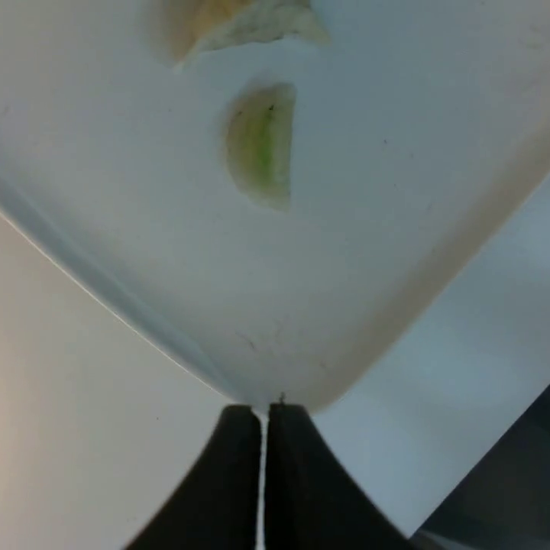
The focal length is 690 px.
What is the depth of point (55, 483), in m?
0.272
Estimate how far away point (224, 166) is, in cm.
27.2
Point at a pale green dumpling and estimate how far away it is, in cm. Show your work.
Position in the image: (259, 134)
Endpoints: (256, 202), (262, 90)
Span in the image = √((262 − 256)² + (202 − 90)²) = 112 px
Physical span ≈ 4.4 cm
Depth = focal length × physical span ÷ span in the image = 690 × 4.4 ÷ 112 = 27.1 cm
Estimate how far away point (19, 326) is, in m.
0.259
